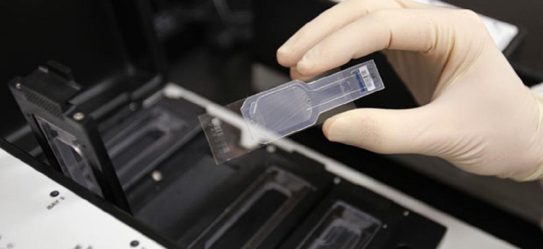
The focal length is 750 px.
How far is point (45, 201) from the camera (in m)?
0.321
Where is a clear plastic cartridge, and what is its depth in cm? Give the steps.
Location: (283, 110)
Edges: (208, 139), (378, 74)
Size in the image = sqrt((378 - 208)**2 + (139 - 74)**2) = 182 px
True size ~ 8.4 cm
Distance = focal length * true size / size in the image = 750 * 8.4 / 182 = 34.6 cm
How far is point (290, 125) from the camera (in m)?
0.340
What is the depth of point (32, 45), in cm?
41.4
